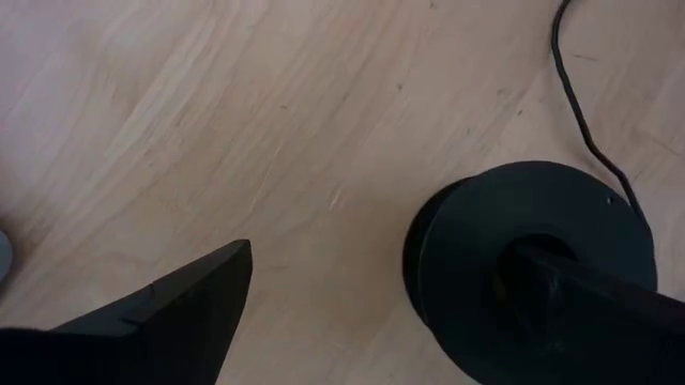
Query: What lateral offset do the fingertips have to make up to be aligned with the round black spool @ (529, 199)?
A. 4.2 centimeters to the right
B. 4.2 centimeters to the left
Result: A.
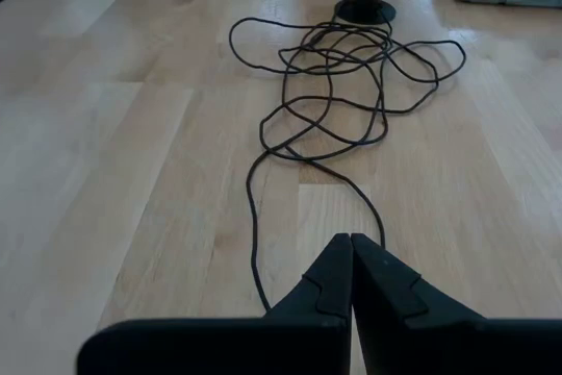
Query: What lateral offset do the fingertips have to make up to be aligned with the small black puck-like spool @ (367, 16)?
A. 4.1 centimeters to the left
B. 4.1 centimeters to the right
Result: B.
